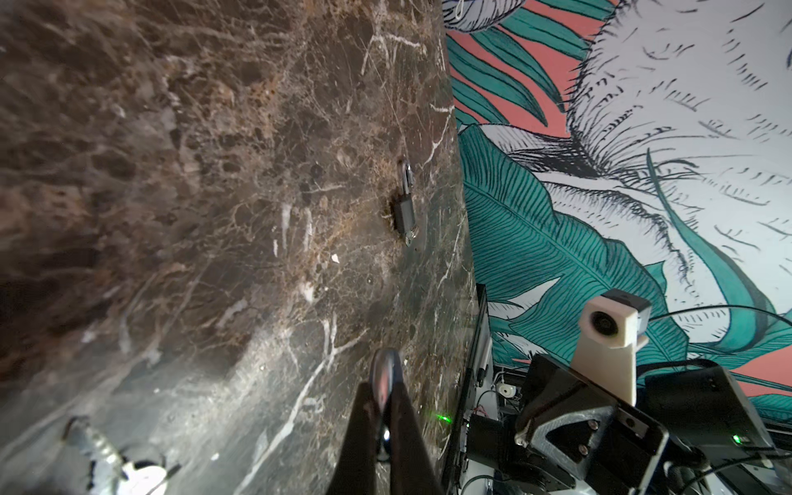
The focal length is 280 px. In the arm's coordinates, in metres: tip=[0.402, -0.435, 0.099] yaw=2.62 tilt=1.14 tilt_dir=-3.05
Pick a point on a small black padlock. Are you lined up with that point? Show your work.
Small black padlock: pixel (402, 205)
Spot straight below the gripper: (242, 362)
Gap right in the image ≈ 0.145 m
Gap up in the image ≈ 0.094 m
Image right, in the arm's axes = (cos(yaw), sin(yaw)) = (cos(2.62), sin(2.62)) = (-0.867, 0.498)
Image up, in the arm's axes = (-sin(yaw), cos(yaw)) = (-0.498, -0.867)
Move = gap right · image right + gap up · image up = 0.145 · (-0.867, 0.498) + 0.094 · (-0.498, -0.867) = (-0.173, -0.009) m
Goal = tip + move = (0.402, -0.435) + (-0.173, -0.009) = (0.229, -0.444) m
Distance to move = √((-0.173)² + (-0.009)²) = 0.173 m
Lined up (within 0.02 m)? 0.173 ≥ 0.02, so no
